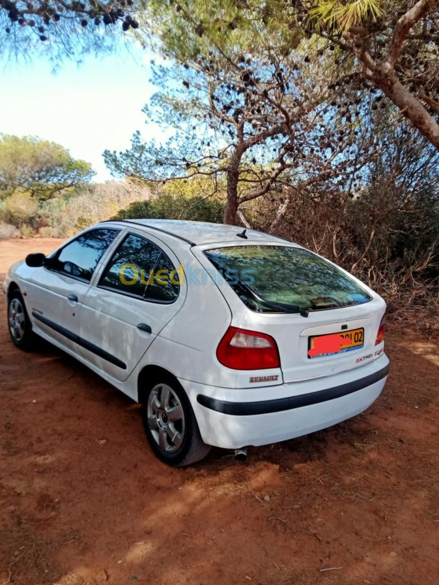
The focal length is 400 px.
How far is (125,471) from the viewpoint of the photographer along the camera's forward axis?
2657 mm

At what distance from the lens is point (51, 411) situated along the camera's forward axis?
10.9ft

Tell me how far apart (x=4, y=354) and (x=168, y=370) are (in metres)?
2.83

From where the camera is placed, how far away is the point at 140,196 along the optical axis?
15.3 meters

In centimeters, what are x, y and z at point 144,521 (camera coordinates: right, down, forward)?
(-41, 127, 227)

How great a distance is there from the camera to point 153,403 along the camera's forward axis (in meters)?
2.75

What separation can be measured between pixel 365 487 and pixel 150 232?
232 cm

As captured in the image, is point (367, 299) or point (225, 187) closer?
point (367, 299)

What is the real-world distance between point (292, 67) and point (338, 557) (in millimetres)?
6436

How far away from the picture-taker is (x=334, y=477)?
270 cm

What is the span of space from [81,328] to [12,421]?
2.84 ft

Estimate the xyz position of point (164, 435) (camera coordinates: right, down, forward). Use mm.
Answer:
(-368, 952, 2710)

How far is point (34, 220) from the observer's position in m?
20.5

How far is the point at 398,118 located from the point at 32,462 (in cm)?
699

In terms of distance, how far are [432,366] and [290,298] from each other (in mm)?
3103

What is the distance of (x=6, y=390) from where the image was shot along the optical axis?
3.66 meters

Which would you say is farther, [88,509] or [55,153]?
[55,153]

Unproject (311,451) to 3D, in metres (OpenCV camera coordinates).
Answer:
(0.67, 1.16, 2.99)

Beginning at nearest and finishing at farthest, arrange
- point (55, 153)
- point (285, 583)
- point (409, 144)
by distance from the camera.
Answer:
point (285, 583) < point (409, 144) < point (55, 153)

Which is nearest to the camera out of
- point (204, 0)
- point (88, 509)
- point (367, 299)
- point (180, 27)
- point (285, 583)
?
point (285, 583)

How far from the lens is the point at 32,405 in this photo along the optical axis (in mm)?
3414

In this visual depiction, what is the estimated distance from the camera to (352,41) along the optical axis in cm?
483

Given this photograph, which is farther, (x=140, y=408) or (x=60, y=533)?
(x=140, y=408)
